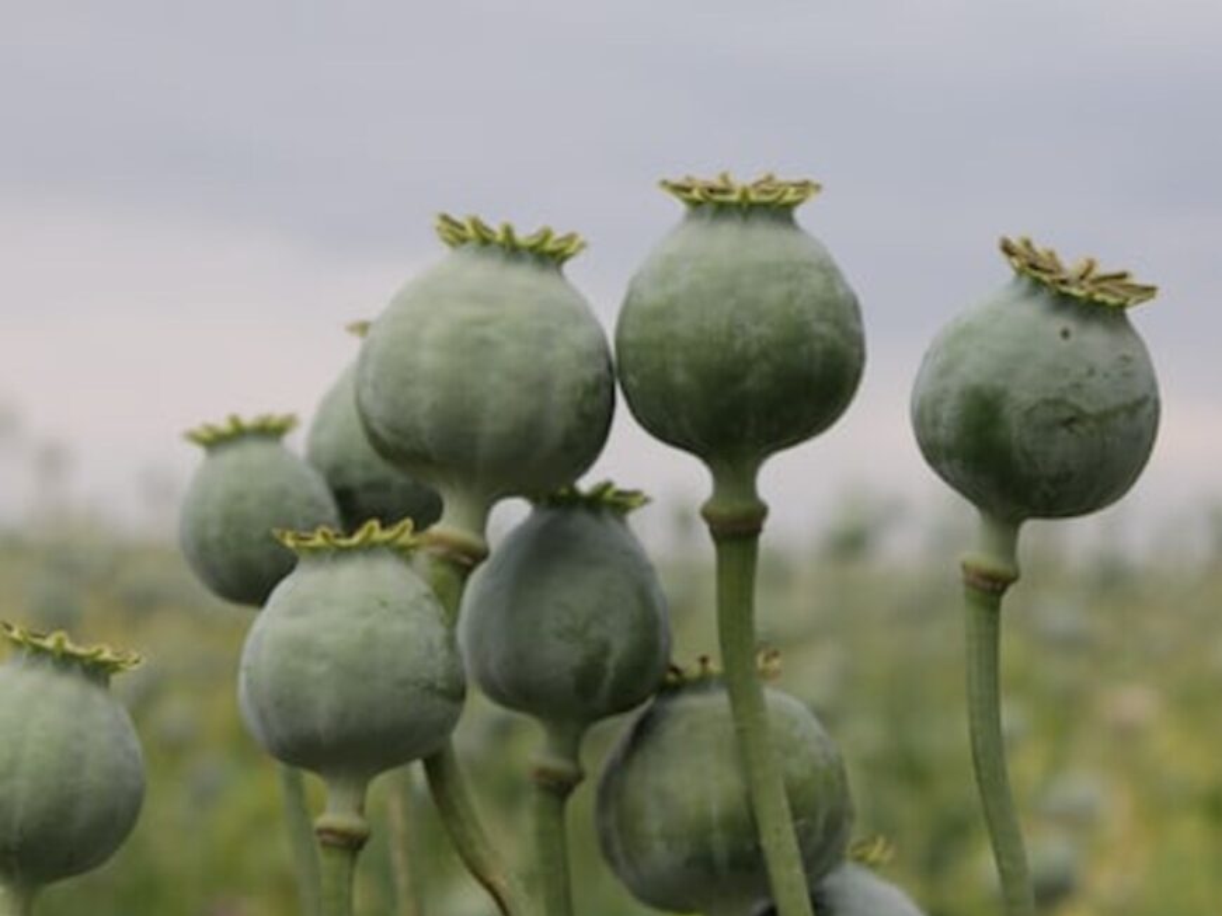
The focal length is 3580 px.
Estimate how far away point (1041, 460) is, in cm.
61.9
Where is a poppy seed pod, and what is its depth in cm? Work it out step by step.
Pixel: (738, 330)
Edge pixels: (735, 487), (751, 183)
Apparent span = √((751 − 735)² + (487 − 183)²) = 304 px
Actual span ≈ 5.2 cm
Distance from the camera = focal length × actual span ÷ apparent span = 3580 × 5.2 ÷ 304 = 61.2 cm
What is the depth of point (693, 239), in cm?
61.0
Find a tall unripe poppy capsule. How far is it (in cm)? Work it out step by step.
Pixel: (487, 373)
Edge pixels: (462, 549), (507, 225)
Apparent span = √((507 − 462)² + (549 − 225)²) = 327 px
Actual span ≈ 5.6 cm
Distance from the camera = focal length × actual span ÷ apparent span = 3580 × 5.6 ÷ 327 = 61.3 cm
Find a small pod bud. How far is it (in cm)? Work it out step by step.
Pixel: (350, 659)
Edge pixels: (344, 789), (366, 525)
Apparent span = √((366 − 344)² + (789 − 525)²) = 265 px
Actual span ≈ 4.5 cm
Distance from the camera = focal length × actual span ÷ apparent span = 3580 × 4.5 ÷ 265 = 60.8 cm
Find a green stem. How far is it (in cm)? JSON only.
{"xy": [751, 706], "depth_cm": 60.6}
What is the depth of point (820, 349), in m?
0.608
